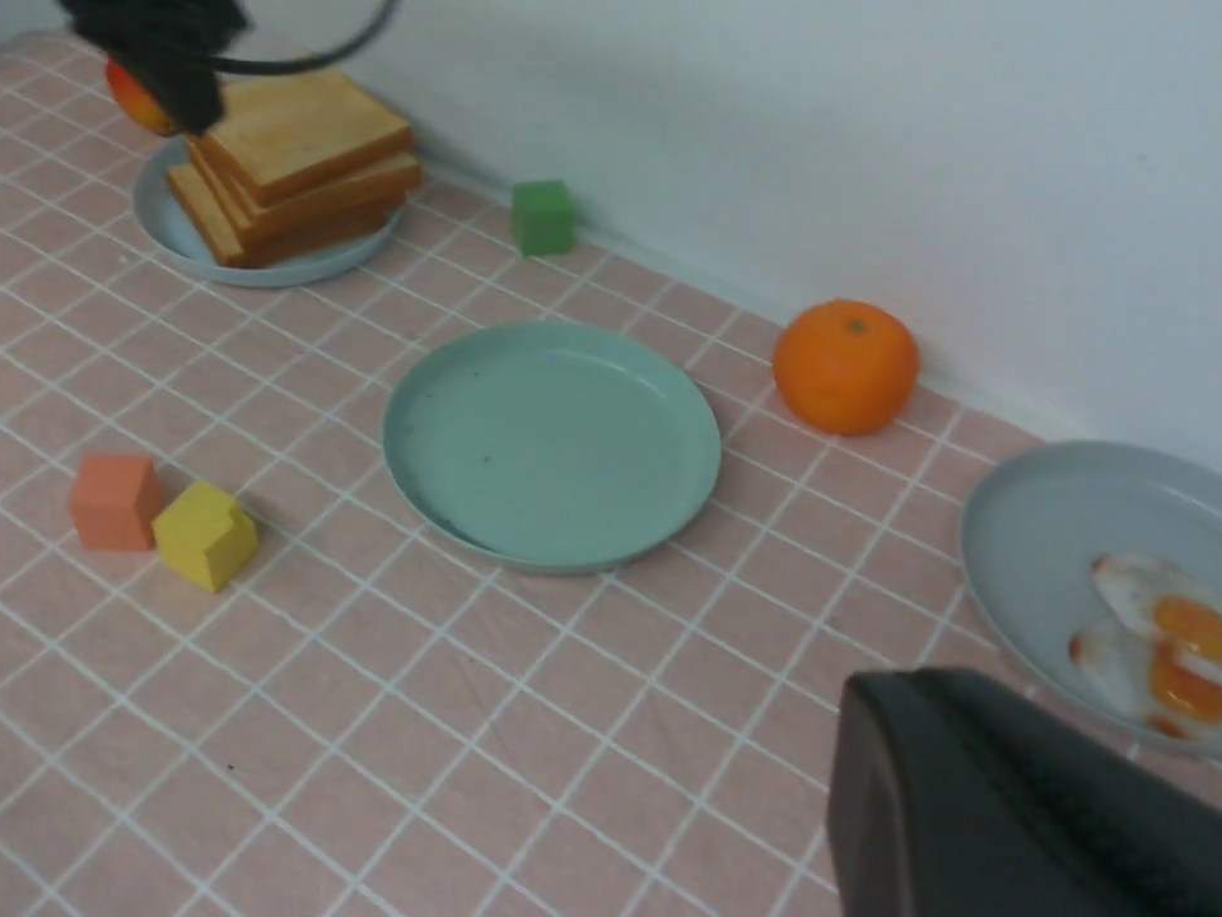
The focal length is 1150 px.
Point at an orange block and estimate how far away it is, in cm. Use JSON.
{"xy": [113, 504], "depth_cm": 58.2}
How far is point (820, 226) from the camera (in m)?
0.688
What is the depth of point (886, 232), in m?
0.663
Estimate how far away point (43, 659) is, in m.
0.562
